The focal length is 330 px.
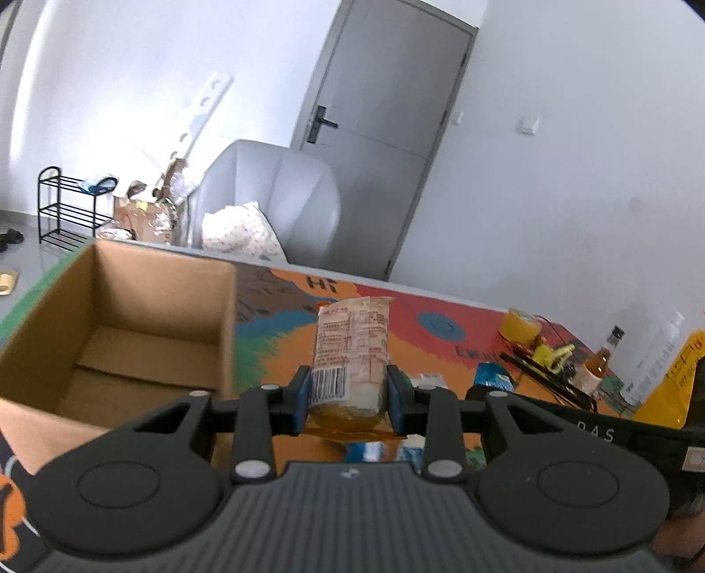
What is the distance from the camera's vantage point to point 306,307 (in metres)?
0.491

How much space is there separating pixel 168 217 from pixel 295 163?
37.61 inches

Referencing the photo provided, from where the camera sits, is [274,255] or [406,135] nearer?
[274,255]

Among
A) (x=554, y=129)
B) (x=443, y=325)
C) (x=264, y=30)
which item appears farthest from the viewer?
(x=264, y=30)

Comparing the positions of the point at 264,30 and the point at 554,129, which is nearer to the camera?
the point at 554,129

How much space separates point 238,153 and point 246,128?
898 millimetres

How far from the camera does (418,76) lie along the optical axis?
170.0 centimetres

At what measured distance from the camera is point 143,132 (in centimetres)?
154.0

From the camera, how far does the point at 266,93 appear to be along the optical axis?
63.77 inches

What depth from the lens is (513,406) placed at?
0.087 meters

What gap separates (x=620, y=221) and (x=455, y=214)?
0.998m

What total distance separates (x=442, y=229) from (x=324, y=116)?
972mm

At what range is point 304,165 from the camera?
1.079 metres

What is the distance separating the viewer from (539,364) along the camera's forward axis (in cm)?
52.6

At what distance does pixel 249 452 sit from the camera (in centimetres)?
6.6

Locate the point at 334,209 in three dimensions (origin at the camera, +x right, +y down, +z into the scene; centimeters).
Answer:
(-4.8, -28.3, 105.9)

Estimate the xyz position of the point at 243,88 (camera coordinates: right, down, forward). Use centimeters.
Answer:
(-61.5, -121.2, 157.7)

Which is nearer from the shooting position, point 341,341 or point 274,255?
point 341,341

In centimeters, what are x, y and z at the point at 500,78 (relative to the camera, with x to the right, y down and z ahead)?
(81.6, -116.7, 133.7)

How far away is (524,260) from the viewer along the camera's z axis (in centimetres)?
114.3

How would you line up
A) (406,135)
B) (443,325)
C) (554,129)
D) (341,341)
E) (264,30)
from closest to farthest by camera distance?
(341,341)
(443,325)
(554,129)
(264,30)
(406,135)

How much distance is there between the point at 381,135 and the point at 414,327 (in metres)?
1.700

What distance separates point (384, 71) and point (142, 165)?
151.8 centimetres
